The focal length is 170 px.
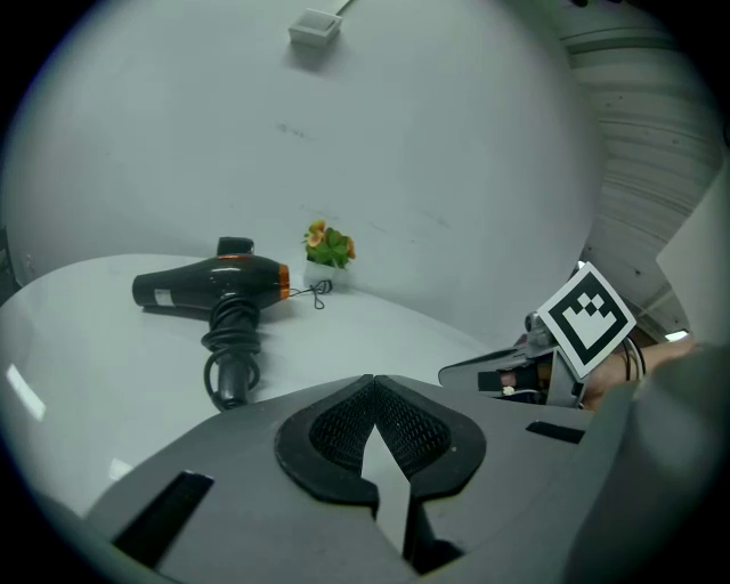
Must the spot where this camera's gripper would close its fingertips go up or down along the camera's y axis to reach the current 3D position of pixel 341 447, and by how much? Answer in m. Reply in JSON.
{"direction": "down", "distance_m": 0.027}

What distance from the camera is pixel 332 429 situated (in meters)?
0.07

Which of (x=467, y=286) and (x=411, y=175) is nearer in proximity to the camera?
(x=411, y=175)

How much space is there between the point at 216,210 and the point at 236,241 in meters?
0.15

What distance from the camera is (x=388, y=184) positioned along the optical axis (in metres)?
0.37

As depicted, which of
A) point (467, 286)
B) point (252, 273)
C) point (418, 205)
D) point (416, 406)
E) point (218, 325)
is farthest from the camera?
point (467, 286)

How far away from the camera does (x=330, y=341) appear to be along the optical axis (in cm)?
27.5

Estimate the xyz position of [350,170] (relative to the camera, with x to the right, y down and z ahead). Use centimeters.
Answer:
(-3.9, -26.6, 33.4)

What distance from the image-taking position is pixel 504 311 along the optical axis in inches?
30.09

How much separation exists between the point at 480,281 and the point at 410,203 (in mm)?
426

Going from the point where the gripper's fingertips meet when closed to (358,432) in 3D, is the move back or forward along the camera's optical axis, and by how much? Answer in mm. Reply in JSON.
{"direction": "back", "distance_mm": 26}

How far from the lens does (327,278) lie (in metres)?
0.37

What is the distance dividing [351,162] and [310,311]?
1.081 feet

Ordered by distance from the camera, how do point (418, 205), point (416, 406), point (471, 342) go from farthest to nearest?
point (471, 342) > point (418, 205) > point (416, 406)

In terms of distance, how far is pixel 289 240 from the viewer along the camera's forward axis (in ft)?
1.22

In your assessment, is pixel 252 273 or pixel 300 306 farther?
pixel 300 306

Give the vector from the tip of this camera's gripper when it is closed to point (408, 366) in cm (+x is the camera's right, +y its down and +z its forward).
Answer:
(6.8, 8.8, 19.3)

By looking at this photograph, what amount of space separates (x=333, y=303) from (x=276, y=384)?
0.706 feet

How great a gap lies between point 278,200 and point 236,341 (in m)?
0.31

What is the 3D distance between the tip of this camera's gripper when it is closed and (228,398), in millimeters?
140

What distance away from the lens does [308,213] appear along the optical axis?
1.173 feet

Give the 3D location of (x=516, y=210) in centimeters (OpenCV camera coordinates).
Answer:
(54.7, -30.1, 49.0)

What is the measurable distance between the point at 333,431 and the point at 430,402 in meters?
0.05

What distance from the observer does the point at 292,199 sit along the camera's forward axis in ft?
1.09

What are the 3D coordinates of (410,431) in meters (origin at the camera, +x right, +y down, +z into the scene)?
(0.021, 0.070, 0.071)

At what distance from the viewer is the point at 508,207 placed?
18.69 inches

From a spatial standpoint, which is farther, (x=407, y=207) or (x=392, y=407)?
(x=407, y=207)
